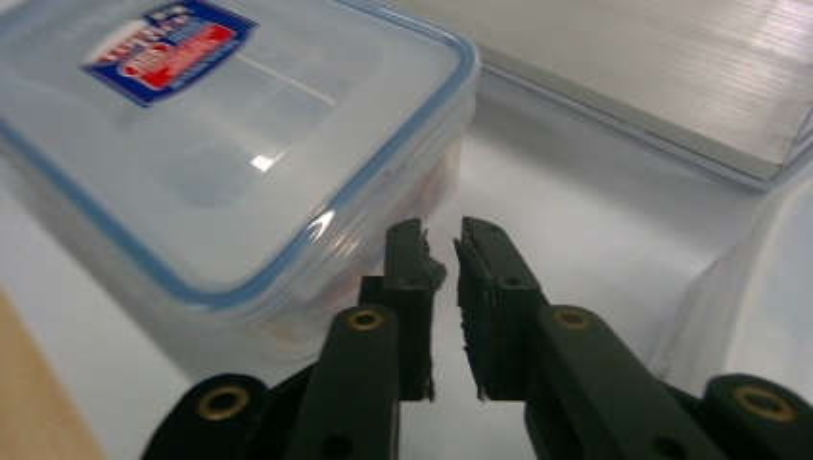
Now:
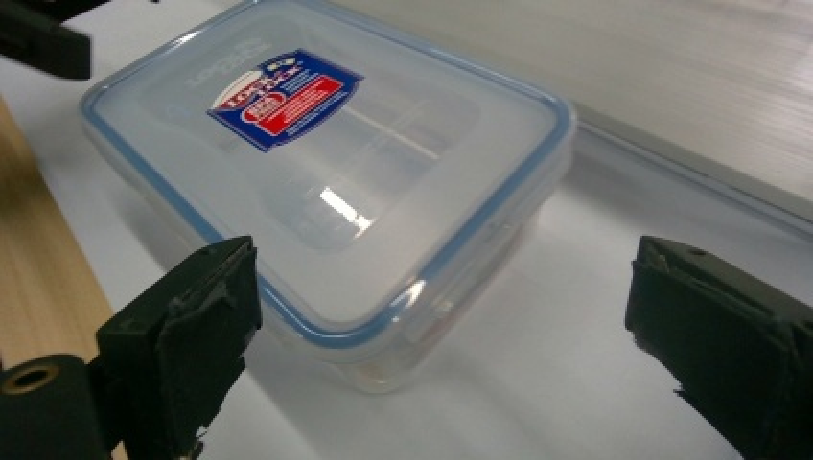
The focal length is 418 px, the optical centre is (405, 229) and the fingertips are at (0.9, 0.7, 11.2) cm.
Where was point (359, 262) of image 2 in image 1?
[248, 216]
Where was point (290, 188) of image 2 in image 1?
[173, 145]
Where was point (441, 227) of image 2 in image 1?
[337, 175]
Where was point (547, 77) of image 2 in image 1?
[468, 27]
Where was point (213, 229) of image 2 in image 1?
[82, 190]
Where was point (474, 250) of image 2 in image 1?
[371, 197]
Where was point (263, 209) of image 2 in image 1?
[142, 168]
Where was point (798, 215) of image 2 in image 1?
[705, 155]
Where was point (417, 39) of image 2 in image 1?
out of view
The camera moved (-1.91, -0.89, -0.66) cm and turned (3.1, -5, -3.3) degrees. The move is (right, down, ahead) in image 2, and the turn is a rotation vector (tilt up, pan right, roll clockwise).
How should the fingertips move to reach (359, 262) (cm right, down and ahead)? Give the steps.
In image 1: (248, 216)
Lens distortion: small
Without the rotation = (248, 216) rotated by (-3.1, 5, 3.3) degrees = (289, 231)
Parallax in x = 289 - 359 = -70 px
Pixels from centre = 289 - 405 = -116 px
Depth = (focal length * move right - pixels from centre * move ahead) / parallax = (418 * (-1.91) - (-116) * (-0.66)) / (-70) = (-798.38 - 76.56) / (-70) = -874.94 / (-70) = 12.5 cm
Right of the camera = (x - centre x) * depth / focal length = (359 - 405) * 12.5 / 418 = -1.4 cm
Down from the camera = (y - centre y) * depth / focal length = (262 - 229) * 12.5 / 418 = 1.0 cm
From the fingertips = (right, down, depth) - fingertips = (-1.4, 1.0, 12.5) - (0.9, 0.7, 11.2) = (-2.3, 0.3, 1.3) cm
Would closing now pinch that exact spot? maybe
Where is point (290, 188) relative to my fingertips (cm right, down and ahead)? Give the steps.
In image 1: (173, 145)
Lens distortion: small
Without the rotation = (173, 145) rotated by (-3.1, 5, 3.3) degrees = (225, 160)
Parallax in x = 225 - 290 = -65 px
Pixels from centre = 225 - 405 = -180 px
Depth = (focal length * move right - pixels from centre * move ahead) / parallax = (418 * (-1.91) - (-180) * (-0.66)) / (-65) = (-798.38 - 118.8) / (-65) = -917.18 / (-65) = 14.1 cm
Right of the camera = (x - centre x) * depth / focal length = (290 - 405) * 14.1 / 418 = -3.9 cm
Down from the camera = (y - centre y) * depth / focal length = (188 - 229) * 14.1 / 418 = -1.4 cm
From the fingertips = (right, down, depth) - fingertips = (-3.9, -1.4, 14.1) - (0.9, 0.7, 11.2) = (-4.8, -2.1, 2.9) cm
Would closing now pinch that exact spot? no
